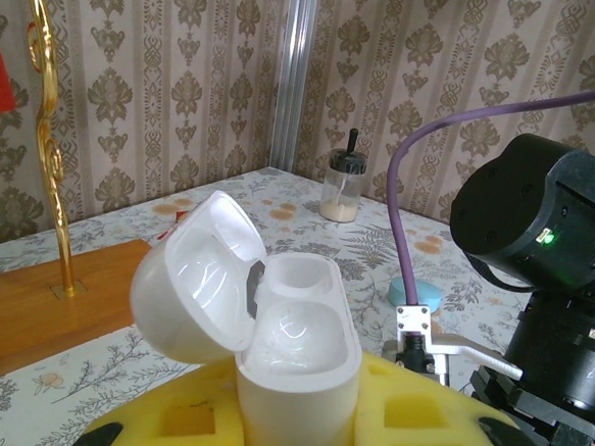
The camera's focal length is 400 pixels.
farther from lens, the point at x=59, y=286 or the point at x=224, y=225 = the point at x=59, y=286
measured depth of the point at x=314, y=413 = 5.8cm
distance from camera to the point at x=557, y=61 = 63.1cm
the point at x=250, y=17 distance from lens = 71.9cm
the point at x=22, y=218 camera depth = 48.4cm
the point at x=530, y=275 camera distance = 20.0cm
spatial distance the point at x=224, y=225 to the point at x=59, y=286 = 35.9cm
point-to-point distance the point at x=314, y=413–the point at x=530, y=275 = 18.3cm
